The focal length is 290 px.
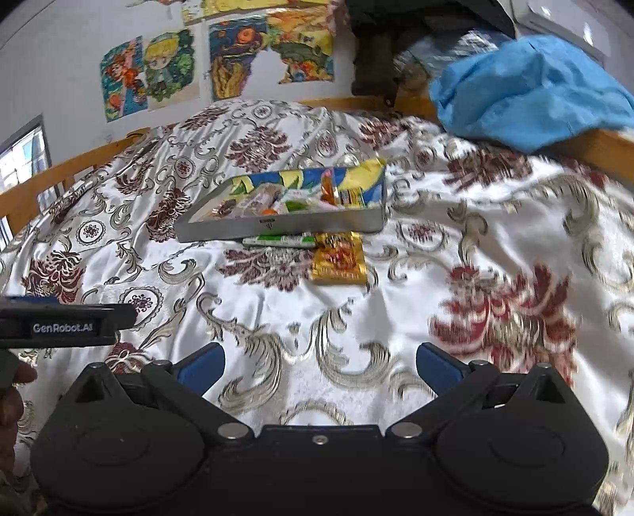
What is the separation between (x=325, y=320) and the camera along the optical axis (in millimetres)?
267

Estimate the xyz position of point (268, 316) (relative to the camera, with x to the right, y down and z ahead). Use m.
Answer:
(-0.054, 0.043, 0.295)

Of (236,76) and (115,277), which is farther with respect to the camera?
(236,76)

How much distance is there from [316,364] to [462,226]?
0.851 feet

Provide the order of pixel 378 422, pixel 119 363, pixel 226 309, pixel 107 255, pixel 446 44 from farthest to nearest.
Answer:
1. pixel 446 44
2. pixel 107 255
3. pixel 226 309
4. pixel 119 363
5. pixel 378 422

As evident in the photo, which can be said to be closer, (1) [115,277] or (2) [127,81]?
(1) [115,277]

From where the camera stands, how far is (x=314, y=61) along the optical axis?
3.345 ft

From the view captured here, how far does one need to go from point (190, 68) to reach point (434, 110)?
1.020m

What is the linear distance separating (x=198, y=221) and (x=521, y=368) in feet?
1.575

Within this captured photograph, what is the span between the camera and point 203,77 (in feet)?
3.284

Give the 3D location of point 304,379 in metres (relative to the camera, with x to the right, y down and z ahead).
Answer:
(-0.013, 0.081, 0.219)

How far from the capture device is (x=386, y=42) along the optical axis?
0.687 m

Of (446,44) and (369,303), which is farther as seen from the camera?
(446,44)

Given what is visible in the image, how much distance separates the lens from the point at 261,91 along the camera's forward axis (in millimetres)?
1073

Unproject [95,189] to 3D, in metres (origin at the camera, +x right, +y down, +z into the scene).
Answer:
(-0.582, -0.217, 0.577)

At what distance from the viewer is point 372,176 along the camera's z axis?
0.570m

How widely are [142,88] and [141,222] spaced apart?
3.172 feet

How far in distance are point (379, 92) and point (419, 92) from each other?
0.442ft

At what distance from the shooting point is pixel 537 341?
8.38 inches

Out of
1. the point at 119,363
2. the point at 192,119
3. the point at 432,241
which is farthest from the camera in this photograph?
the point at 192,119

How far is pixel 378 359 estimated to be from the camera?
0.754ft

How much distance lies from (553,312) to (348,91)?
121.9 cm

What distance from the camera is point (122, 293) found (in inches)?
12.91
